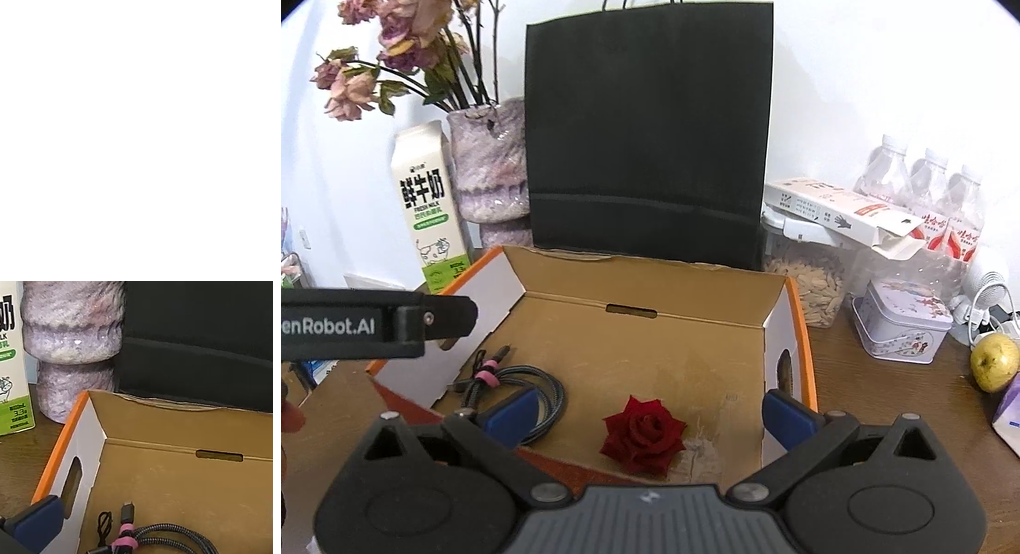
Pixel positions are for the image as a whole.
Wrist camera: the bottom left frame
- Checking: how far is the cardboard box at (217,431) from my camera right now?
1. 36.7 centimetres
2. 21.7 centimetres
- 1. 36.7 centimetres
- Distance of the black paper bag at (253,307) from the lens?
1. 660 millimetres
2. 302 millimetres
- 2. 302 millimetres
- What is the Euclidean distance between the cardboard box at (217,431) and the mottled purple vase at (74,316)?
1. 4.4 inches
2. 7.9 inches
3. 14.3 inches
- 2. 7.9 inches
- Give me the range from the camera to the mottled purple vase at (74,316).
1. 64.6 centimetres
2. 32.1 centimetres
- 2. 32.1 centimetres
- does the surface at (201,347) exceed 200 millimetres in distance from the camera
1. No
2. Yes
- 2. Yes
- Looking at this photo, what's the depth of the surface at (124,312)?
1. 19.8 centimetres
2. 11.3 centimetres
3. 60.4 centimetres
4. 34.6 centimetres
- 4. 34.6 centimetres
